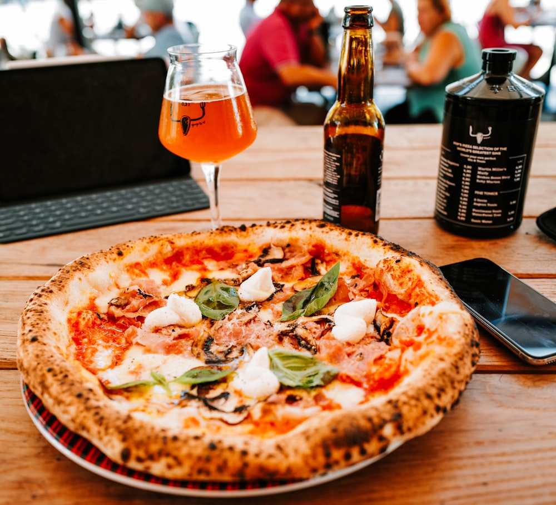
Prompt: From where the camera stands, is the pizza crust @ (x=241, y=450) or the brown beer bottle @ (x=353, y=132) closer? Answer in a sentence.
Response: In this photo, of the pizza crust @ (x=241, y=450) and the brown beer bottle @ (x=353, y=132), the one closer to the camera is the pizza crust.

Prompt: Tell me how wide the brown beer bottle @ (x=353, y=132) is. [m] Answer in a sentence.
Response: To fit around the brown beer bottle @ (x=353, y=132), the fingers should spread 0.056 m.

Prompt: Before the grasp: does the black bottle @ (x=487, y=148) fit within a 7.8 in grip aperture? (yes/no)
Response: Yes.

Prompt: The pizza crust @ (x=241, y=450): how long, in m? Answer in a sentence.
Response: End to end, the pizza crust @ (x=241, y=450) spans about 0.303 m.

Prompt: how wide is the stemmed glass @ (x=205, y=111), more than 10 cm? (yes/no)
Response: No.

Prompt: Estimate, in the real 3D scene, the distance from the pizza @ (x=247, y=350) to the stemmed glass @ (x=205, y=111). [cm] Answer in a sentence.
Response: Going straight from the pizza @ (x=247, y=350) to the stemmed glass @ (x=205, y=111) covers 23.9 cm.

